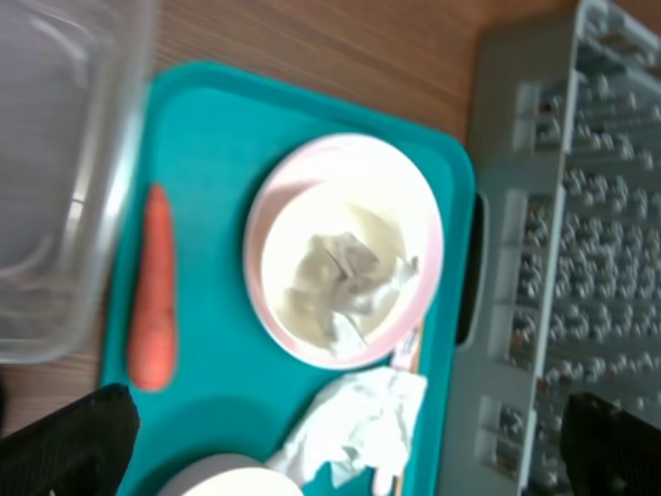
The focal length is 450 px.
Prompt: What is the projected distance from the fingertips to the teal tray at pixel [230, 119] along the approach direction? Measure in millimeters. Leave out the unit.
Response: 254

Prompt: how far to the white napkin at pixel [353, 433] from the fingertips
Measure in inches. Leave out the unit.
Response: 11.6

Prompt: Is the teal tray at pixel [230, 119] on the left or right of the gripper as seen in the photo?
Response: left

